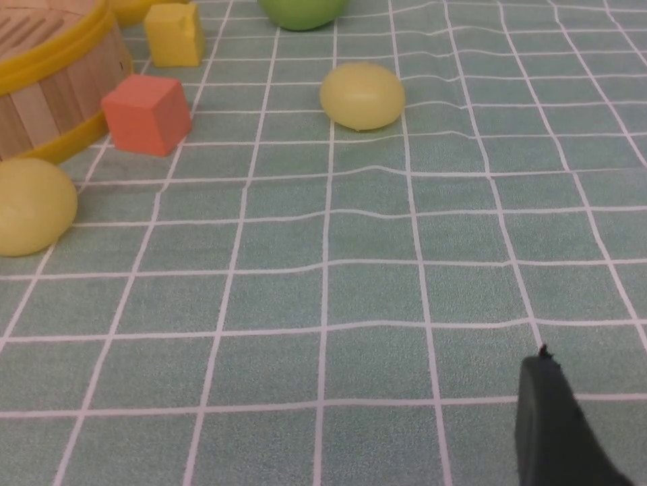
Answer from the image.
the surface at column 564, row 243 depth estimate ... 310 millimetres.
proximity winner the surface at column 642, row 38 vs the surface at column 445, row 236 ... The surface at column 445, row 236.
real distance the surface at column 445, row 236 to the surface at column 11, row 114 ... 275 millimetres.
